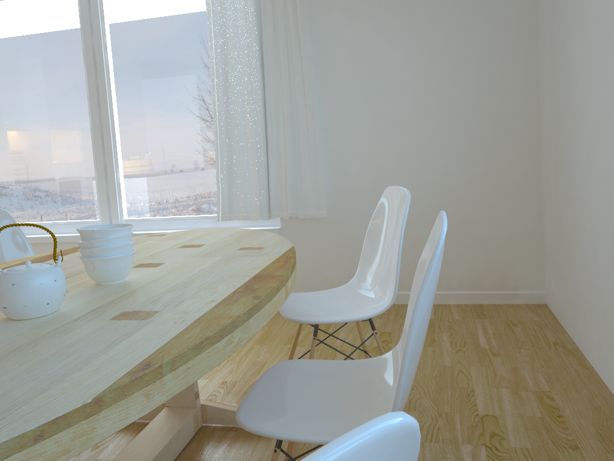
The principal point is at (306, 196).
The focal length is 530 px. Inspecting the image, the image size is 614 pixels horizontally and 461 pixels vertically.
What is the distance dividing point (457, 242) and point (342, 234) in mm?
754

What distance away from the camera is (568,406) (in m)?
2.07

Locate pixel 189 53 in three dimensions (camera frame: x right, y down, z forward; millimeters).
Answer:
(-843, -1029, 3818)

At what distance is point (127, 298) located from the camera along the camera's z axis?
1301 millimetres

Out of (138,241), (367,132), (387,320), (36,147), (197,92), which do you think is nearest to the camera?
(138,241)

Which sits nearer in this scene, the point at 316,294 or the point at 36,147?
the point at 316,294

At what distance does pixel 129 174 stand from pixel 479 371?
9.28 feet

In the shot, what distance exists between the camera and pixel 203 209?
3.91m

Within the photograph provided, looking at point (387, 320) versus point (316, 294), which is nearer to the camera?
point (316, 294)

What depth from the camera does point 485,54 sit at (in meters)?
3.29

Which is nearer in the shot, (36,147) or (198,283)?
(198,283)

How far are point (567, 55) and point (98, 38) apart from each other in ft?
10.3

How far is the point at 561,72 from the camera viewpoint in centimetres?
271

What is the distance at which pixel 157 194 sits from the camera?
13.1ft

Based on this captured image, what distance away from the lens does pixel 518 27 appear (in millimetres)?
3236

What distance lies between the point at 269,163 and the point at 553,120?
175 cm

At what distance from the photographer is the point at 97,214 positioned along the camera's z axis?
411 cm

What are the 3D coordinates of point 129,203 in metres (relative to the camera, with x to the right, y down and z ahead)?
(-1.35, 0.05, 4.04)

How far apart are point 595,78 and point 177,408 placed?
7.02 feet

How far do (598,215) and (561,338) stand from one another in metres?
0.86

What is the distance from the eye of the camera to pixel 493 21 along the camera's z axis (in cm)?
327

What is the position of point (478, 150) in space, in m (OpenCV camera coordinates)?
(1.09, -0.29, 3.36)

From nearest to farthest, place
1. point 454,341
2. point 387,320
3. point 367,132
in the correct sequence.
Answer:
point 454,341
point 387,320
point 367,132
